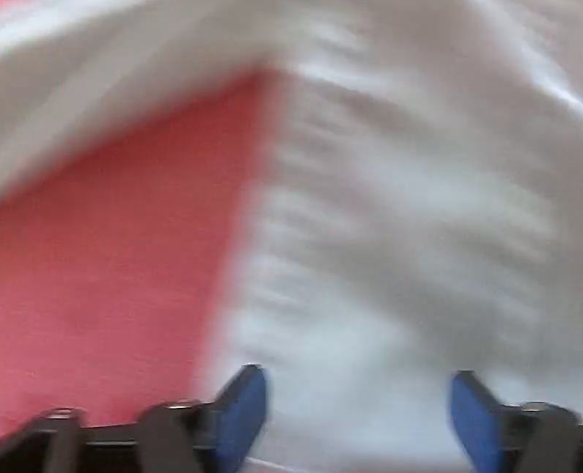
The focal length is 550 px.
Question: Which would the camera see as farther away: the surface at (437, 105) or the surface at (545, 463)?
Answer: The surface at (437, 105).

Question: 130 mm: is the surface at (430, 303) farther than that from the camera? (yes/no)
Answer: Yes.

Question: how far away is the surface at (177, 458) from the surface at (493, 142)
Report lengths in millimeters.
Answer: 158 mm.

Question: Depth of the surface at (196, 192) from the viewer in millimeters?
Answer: 220 mm.

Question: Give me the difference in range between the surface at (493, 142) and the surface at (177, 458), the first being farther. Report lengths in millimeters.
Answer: 107 mm.

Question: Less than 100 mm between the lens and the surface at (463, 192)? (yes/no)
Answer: No.

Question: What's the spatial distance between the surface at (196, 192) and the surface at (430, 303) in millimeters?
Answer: 102 mm.

